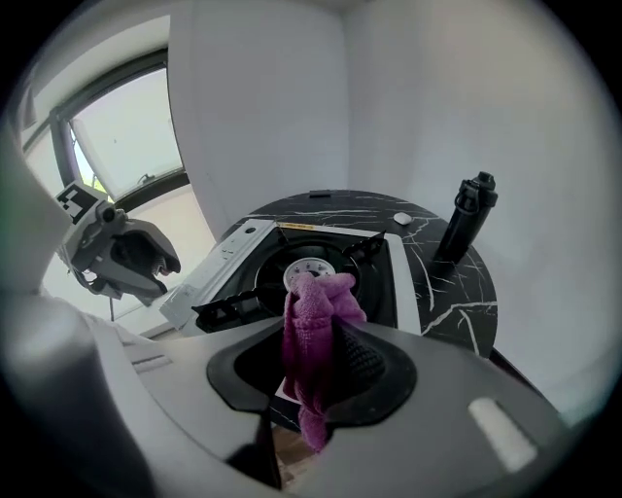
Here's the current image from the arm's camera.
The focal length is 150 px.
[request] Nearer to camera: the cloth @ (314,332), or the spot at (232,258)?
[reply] cloth @ (314,332)
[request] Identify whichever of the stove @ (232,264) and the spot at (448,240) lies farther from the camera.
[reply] spot at (448,240)
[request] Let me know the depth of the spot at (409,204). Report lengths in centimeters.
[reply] 54.5
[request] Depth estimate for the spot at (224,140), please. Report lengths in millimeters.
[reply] 552
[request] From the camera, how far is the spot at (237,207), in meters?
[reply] 0.763
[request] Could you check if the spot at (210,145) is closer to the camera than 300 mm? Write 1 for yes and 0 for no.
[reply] 0
